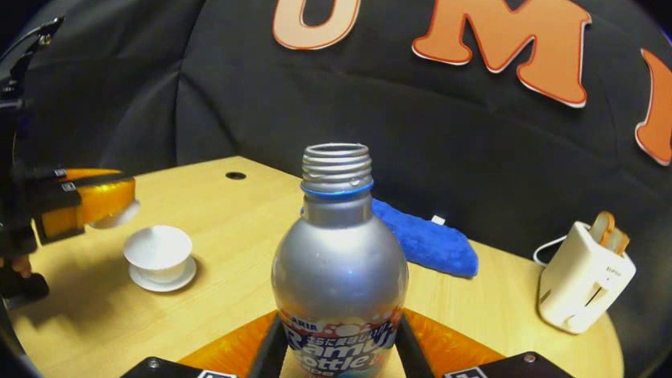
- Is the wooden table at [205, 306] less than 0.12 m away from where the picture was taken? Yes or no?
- no
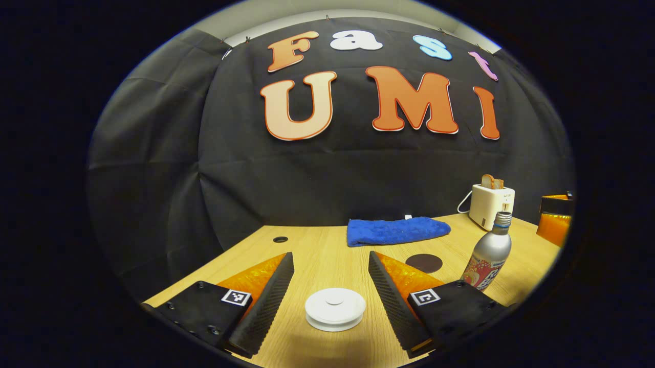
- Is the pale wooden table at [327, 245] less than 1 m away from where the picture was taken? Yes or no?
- yes
